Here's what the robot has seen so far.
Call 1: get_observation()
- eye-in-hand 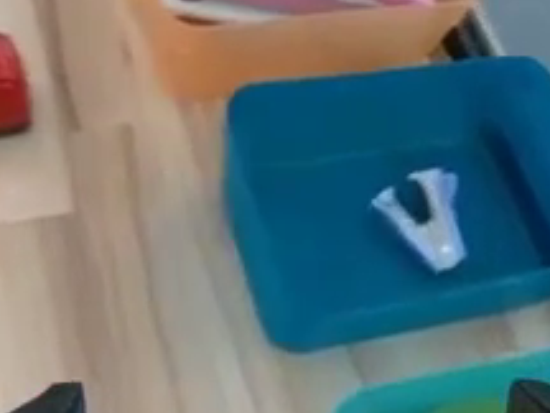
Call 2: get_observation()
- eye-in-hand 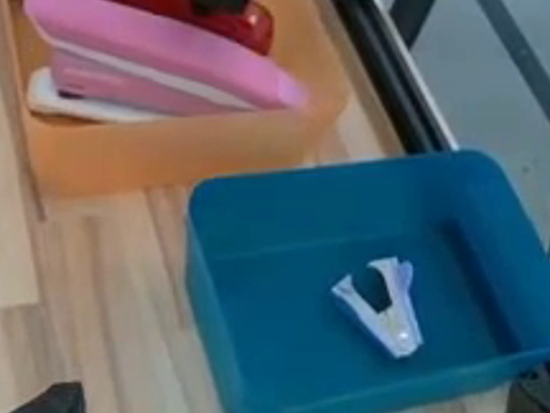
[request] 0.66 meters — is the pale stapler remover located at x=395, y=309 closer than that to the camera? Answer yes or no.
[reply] Yes
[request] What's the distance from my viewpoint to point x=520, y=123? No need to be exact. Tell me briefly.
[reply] About 1.89 meters.
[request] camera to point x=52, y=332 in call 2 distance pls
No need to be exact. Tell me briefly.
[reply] Maybe 0.42 meters.
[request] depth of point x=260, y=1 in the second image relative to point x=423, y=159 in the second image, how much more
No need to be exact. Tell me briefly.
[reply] My estimate is 0.10 meters.
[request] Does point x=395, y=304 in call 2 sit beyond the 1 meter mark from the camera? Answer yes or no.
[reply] No
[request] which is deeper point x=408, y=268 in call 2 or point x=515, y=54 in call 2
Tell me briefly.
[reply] Point x=515, y=54 in call 2 is the farther one.
